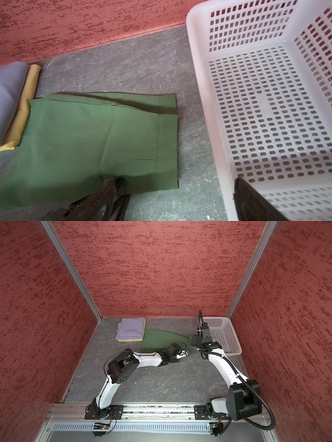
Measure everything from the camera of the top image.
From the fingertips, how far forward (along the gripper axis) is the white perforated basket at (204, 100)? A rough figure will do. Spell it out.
Four inches

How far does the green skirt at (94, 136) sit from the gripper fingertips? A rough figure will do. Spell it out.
Ten inches

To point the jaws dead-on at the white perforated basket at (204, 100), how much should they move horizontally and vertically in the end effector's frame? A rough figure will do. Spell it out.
Right: two inches / up: one inch

